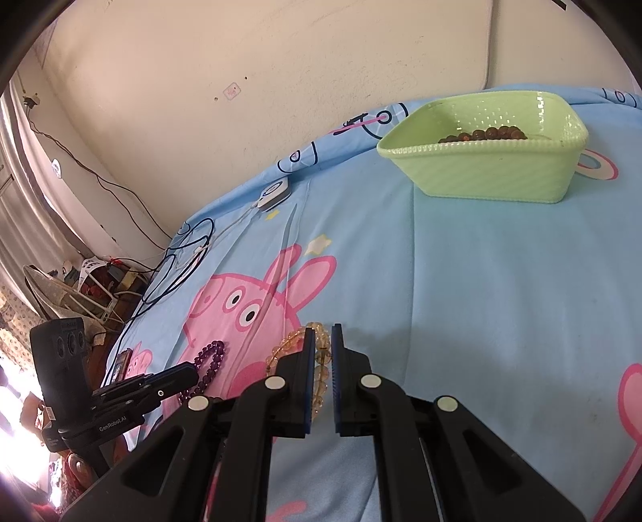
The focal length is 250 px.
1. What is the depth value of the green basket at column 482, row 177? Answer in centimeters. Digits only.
13
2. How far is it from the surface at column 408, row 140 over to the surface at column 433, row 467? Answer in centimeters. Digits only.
25
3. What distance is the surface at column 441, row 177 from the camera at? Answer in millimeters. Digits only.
160
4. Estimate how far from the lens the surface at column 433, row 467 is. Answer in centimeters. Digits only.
5
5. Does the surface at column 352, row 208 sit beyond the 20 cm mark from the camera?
Yep
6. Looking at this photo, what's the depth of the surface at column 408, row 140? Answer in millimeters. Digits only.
206
